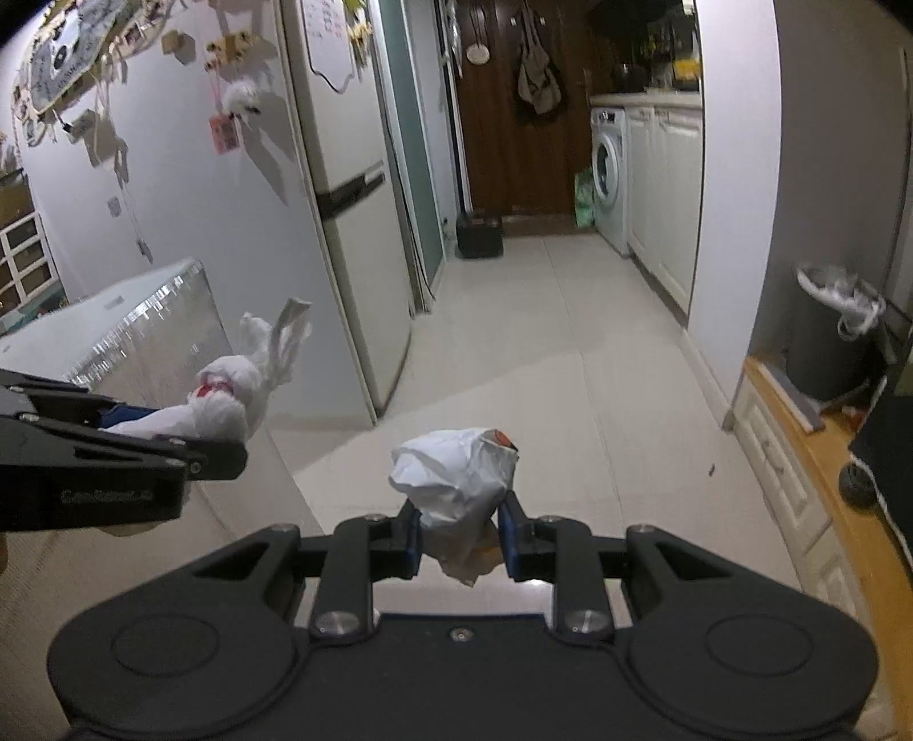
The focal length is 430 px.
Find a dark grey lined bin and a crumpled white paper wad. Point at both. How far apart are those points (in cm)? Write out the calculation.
Dark grey lined bin: at (827, 336), depth: about 68.1 cm
Crumpled white paper wad: at (456, 478), depth: about 12.1 cm
Difference across the image: about 81.3 cm
Depth difference = 68.1 - 12.1 = 56.0 cm
Total distance = sqrt(difference across the image^2 + depth difference^2) = sqrt(81.3^2 + 56.0^2) = 98.7 cm
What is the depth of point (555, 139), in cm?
246.0
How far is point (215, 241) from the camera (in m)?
0.926
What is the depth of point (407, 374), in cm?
149.3
